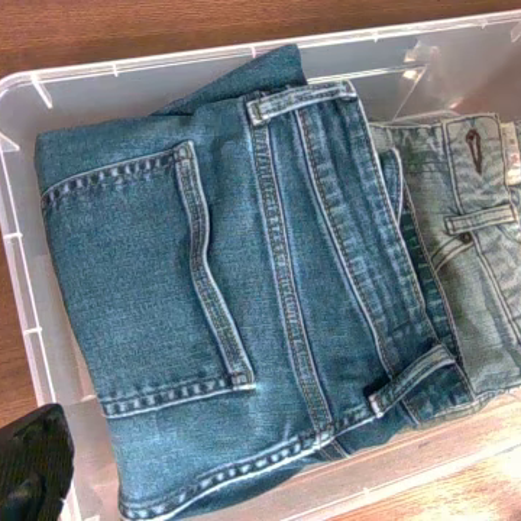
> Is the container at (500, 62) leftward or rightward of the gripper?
Right
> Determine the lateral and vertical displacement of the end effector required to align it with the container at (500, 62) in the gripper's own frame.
156 millimetres right, then 51 millimetres up
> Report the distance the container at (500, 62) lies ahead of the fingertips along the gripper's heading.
333 millimetres
